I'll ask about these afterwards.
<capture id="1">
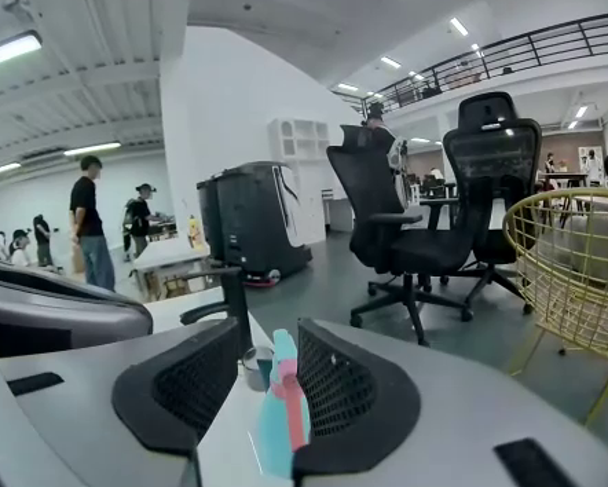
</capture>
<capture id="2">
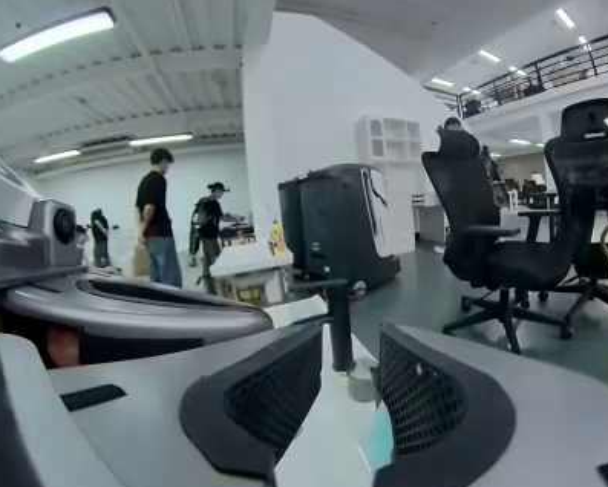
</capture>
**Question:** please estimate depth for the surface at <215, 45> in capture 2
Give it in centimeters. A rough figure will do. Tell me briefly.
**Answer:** Close to 186 cm.

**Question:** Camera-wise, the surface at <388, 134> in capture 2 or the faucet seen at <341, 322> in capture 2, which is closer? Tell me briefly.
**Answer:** The faucet seen at <341, 322> in capture 2, it seems.

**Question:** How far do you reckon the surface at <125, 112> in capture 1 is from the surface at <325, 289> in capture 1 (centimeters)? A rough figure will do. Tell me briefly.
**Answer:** They're about 385 cm apart.

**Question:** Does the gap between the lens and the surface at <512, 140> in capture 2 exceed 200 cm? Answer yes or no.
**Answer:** Yes.

